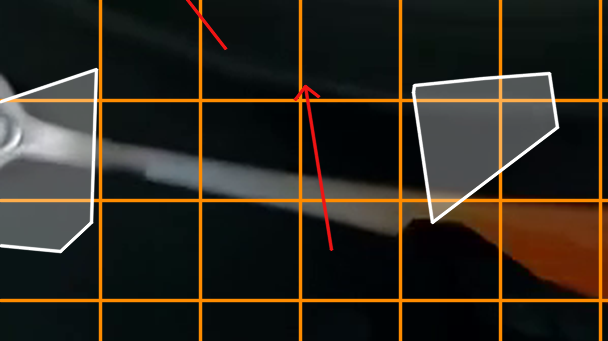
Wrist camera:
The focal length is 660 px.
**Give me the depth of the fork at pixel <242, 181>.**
Estimated at 4.6 inches.

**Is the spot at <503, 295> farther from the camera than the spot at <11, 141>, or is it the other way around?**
The spot at <11, 141> sits farther back.

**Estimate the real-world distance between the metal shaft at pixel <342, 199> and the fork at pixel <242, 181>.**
Close to 0.7 inches.

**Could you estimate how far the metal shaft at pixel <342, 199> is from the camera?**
About 4.5 inches.

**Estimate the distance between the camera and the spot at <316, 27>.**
I'd estimate 4.3 inches.

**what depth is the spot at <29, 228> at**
It's 4.7 inches away.

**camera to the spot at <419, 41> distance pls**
Maybe 4.3 inches.

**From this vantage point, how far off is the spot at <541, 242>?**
Roughly 4.3 inches.

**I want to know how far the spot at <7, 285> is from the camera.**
About 4.7 inches.

